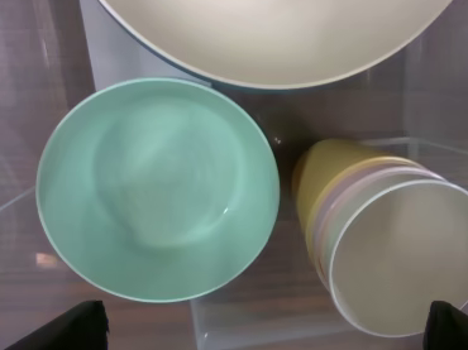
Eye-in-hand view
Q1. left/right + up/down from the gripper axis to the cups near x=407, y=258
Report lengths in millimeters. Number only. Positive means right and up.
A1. (+65, -46)

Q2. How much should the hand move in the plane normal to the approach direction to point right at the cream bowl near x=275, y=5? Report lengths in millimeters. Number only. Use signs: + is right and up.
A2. (+4, +56)

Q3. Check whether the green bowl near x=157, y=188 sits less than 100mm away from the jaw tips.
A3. no

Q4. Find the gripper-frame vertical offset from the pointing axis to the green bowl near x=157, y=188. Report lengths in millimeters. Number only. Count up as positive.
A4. -57

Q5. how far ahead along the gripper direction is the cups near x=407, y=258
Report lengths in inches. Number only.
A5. 3.3

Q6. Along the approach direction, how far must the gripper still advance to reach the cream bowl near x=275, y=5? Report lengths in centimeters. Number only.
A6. 19.6

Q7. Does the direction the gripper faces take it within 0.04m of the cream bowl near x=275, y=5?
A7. no

